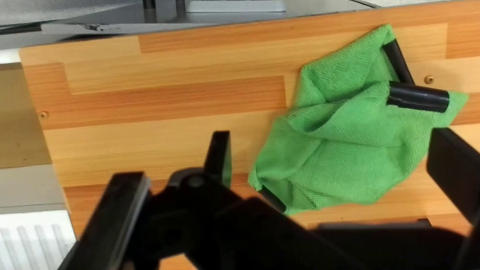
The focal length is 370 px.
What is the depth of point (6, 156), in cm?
45.3
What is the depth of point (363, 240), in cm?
9.1
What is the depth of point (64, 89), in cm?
32.4
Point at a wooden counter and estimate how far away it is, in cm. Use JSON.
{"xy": [160, 143], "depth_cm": 34.4}
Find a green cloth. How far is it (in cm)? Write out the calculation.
Position in the image: (349, 148)
Edges: (297, 85), (404, 180)
Size in the image = √((404 - 297)² + (180 - 85)²) = 143 px
True size ≈ 13.2 cm
Depth = focal length · true size / size in the image = 370 · 13.2 / 143 = 34.2 cm
